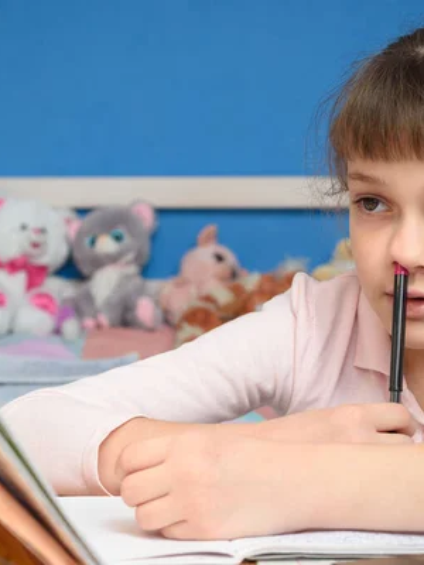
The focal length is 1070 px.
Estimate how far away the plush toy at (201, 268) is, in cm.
257.2
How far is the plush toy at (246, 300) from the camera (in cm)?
243.4
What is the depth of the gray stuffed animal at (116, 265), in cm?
259.2
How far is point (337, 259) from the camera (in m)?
2.484
